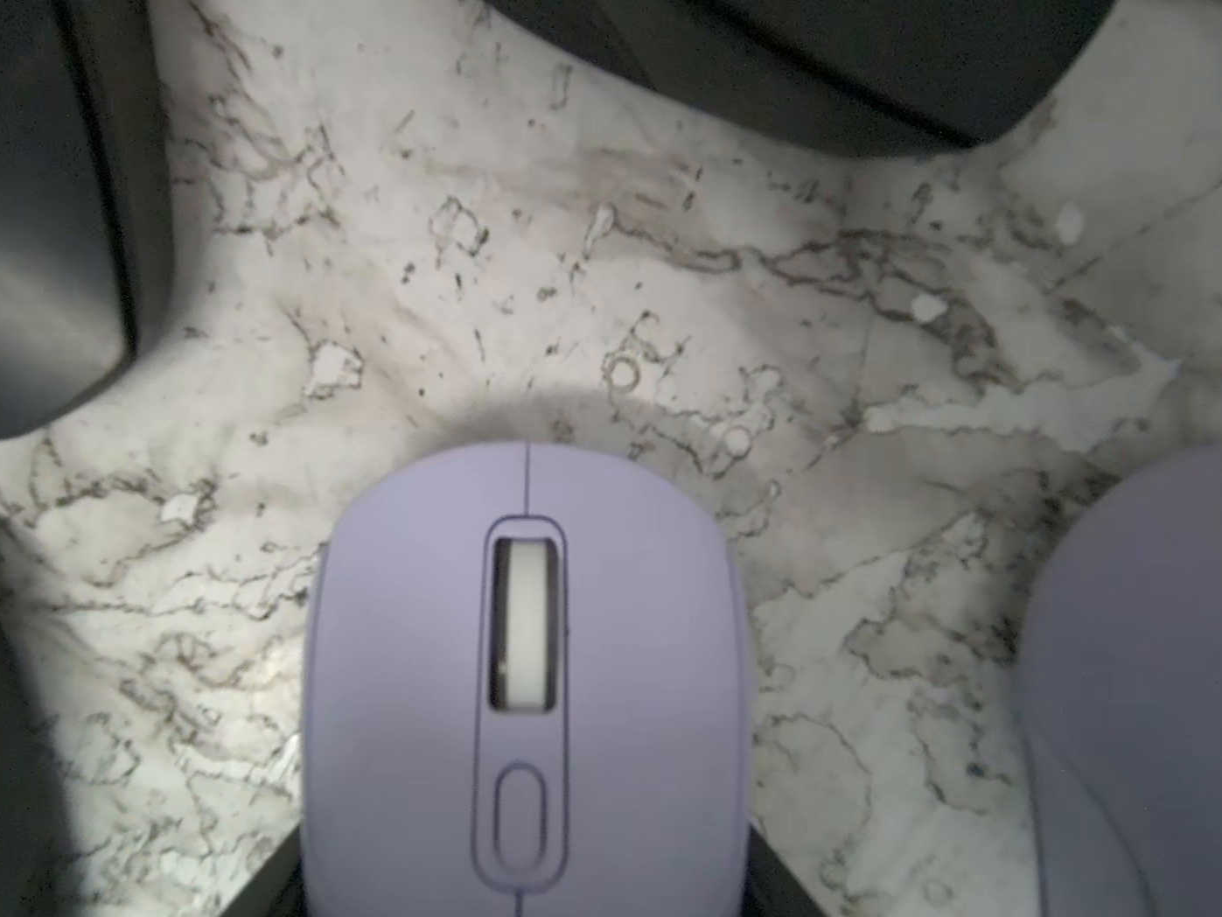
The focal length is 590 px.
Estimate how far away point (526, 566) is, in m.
0.072
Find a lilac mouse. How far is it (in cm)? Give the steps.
Location: (526, 709)
Edge pixels: (303, 745), (748, 749)
Apparent size = sqrt((748 - 303)**2 + (749 - 745)**2) = 445 px
Physical size ~ 5.2 cm
Depth = focal length * physical size / apparent size = 590 * 5.2 / 445 = 6.9 cm
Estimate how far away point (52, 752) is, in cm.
10.1
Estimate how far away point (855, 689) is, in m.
0.096
